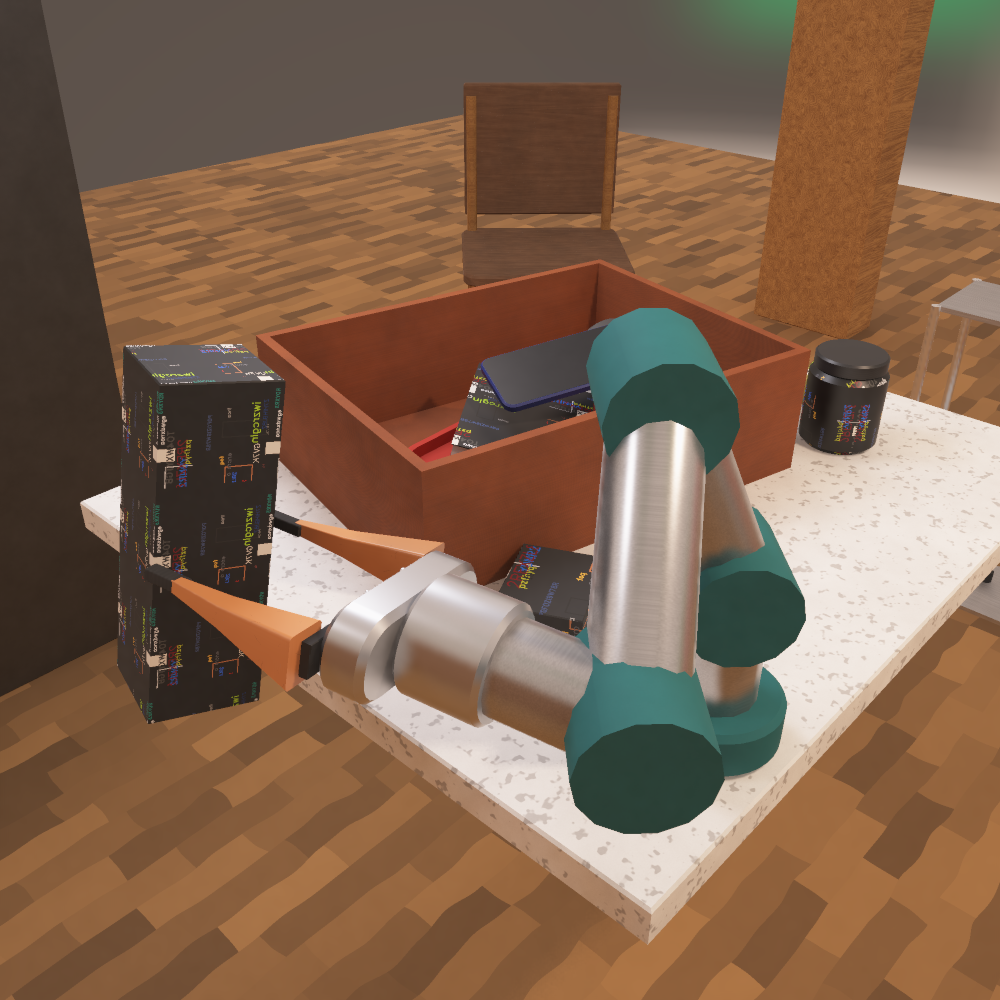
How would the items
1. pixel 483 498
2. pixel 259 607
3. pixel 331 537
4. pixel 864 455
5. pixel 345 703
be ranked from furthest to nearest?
pixel 864 455, pixel 483 498, pixel 345 703, pixel 331 537, pixel 259 607

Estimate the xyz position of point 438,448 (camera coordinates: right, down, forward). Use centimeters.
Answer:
(-5.9, -5.0, 100.5)

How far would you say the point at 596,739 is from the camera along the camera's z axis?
0.46 metres

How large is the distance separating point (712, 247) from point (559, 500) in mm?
3737

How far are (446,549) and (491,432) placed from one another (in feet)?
0.52

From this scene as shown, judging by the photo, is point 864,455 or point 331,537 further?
point 864,455

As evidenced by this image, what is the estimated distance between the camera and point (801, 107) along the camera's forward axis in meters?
3.27

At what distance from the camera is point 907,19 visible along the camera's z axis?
2.96 metres

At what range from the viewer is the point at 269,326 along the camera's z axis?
3544 millimetres

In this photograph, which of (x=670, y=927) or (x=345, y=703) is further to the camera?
(x=670, y=927)

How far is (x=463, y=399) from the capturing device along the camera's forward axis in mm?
1105

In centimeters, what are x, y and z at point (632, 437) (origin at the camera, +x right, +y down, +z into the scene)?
(6.7, -3.2, 52.7)

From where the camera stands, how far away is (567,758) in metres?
0.48

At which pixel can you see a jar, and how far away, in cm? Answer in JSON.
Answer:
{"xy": [844, 396], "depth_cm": 97.4}

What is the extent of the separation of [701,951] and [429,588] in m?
1.20

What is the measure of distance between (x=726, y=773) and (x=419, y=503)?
0.923 ft

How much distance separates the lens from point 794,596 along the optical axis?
23.04 inches

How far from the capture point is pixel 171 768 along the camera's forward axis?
5.918 feet
